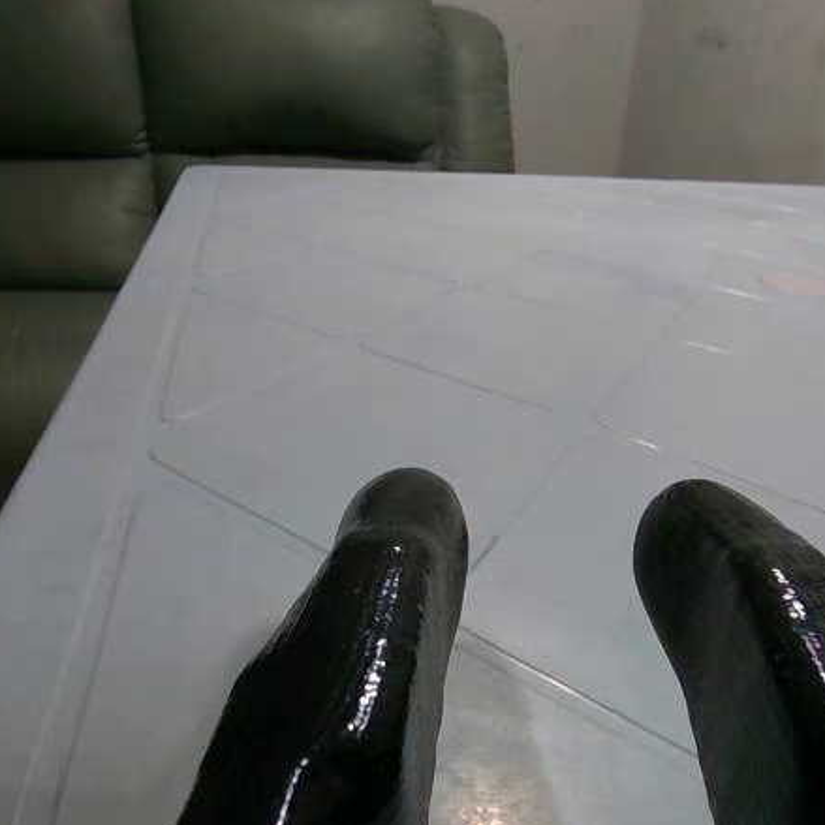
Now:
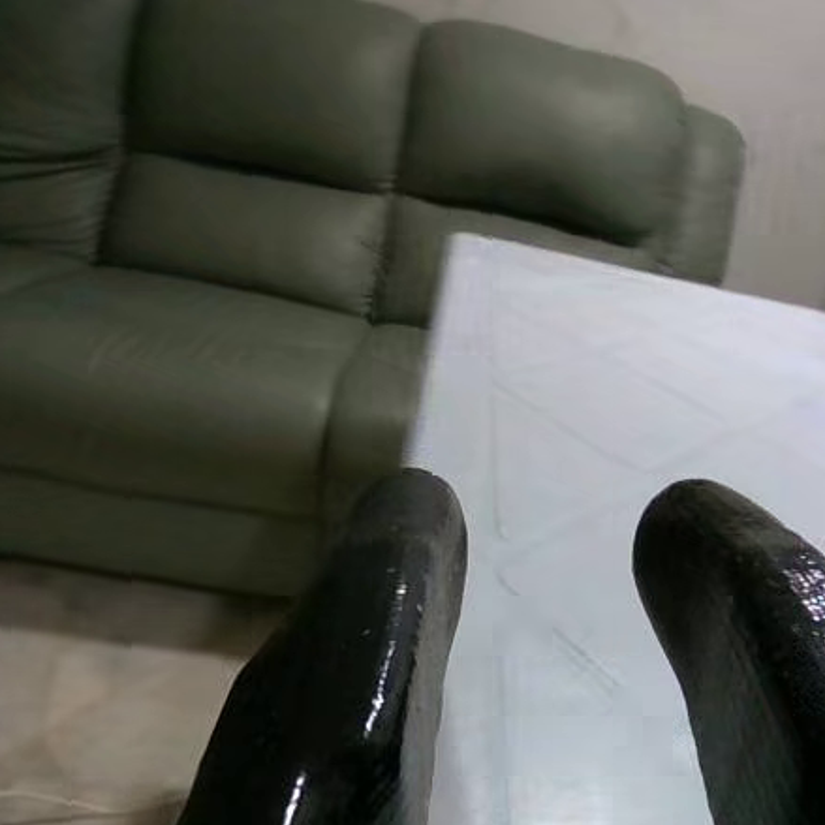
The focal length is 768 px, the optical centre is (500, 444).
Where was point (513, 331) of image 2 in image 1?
[232, 245]
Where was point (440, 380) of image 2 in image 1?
[133, 300]
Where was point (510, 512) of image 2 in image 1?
[179, 396]
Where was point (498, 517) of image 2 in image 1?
[165, 403]
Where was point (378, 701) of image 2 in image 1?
on the gripper
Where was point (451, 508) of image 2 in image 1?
on the gripper
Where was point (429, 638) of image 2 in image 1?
on the gripper
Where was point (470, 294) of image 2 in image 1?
[190, 220]
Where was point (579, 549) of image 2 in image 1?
[249, 413]
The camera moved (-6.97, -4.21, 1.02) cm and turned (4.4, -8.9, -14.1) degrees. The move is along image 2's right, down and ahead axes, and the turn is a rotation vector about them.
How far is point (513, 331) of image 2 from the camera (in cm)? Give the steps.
Same point in image 1: (232, 245)
Lens distortion: small
Corrected for the turn = (232, 245) rotated by (-4.4, 8.9, 14.1) degrees = (408, 271)
Parallax in x = 408 − 513 = -105 px
Pixels from centre = 408 − 500 = -92 px
Depth = (focal length × move right − pixels from centre × move ahead) / parallax = (768 × (-6.97) − (-92) × 1.02) / (-105) = (-5352.96 − (-93.84)) / (-105) = -5259.12 / (-105) = 50.1 cm
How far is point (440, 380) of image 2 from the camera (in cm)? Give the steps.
Same point in image 1: (133, 300)
Lens distortion: small
Corrected for the turn = (133, 300) rotated by (-4.4, 8.9, 14.1) degrees = (309, 301)
Parallax in x = 309 − 440 = -131 px
Pixels from centre = 309 − 500 = -191 px
Depth = (focal length × move right − pixels from centre × move ahead) / parallax = (768 × (-6.97) − (-191) × 1.02) / (-131) = (-5352.96 − (-194.82)) / (-131) = -5158.14 / (-131) = 39.4 cm
